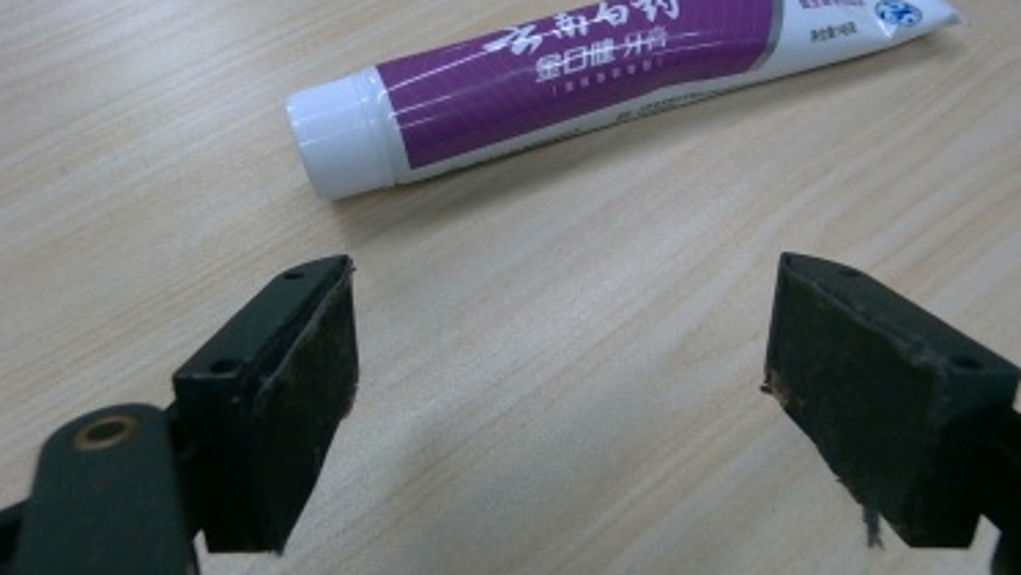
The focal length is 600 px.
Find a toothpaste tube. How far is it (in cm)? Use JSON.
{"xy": [576, 72], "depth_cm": 14.7}
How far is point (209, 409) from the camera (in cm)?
6.3
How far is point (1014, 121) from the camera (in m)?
0.171
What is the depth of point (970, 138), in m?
0.168
